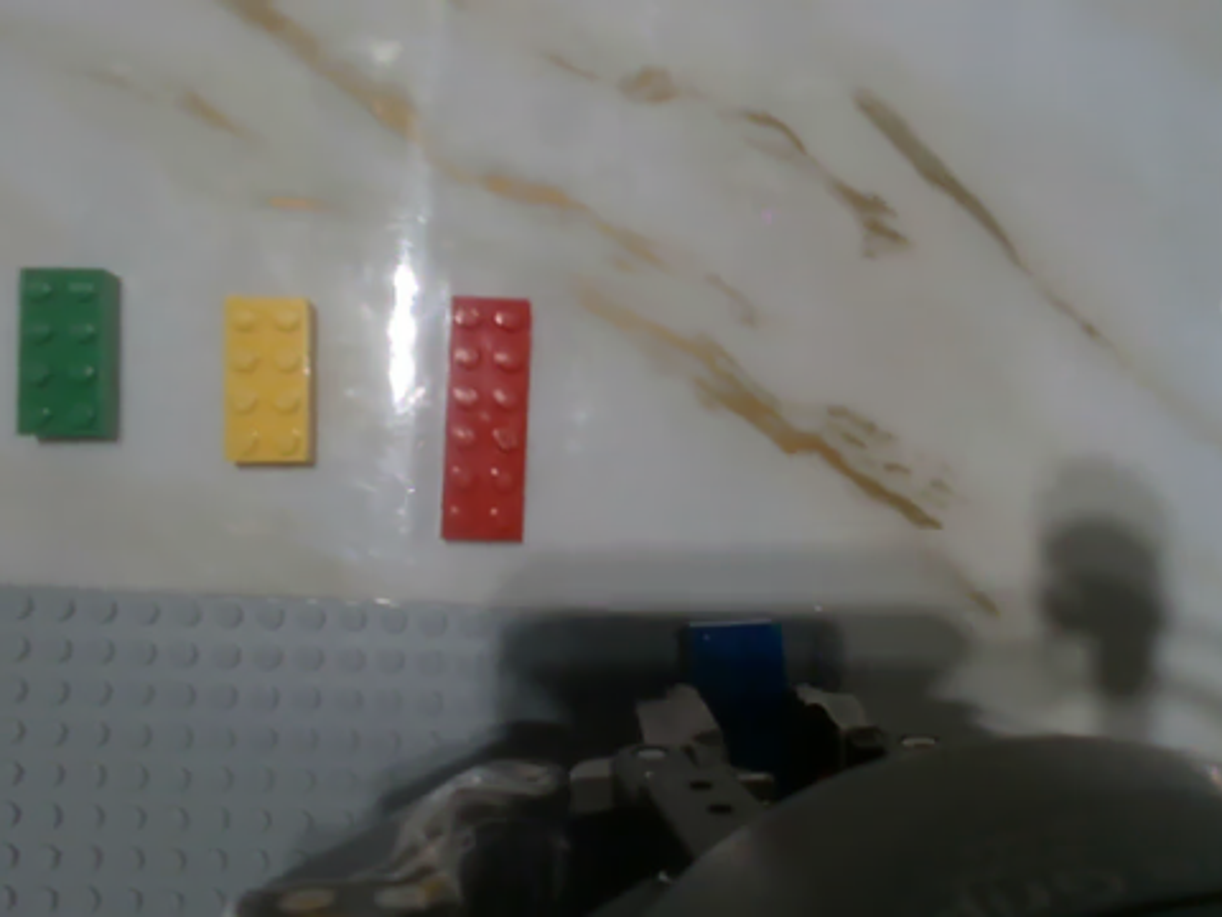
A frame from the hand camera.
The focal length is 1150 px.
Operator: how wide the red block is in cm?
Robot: 1.6 cm
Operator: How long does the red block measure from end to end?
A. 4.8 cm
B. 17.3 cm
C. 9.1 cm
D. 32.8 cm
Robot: A
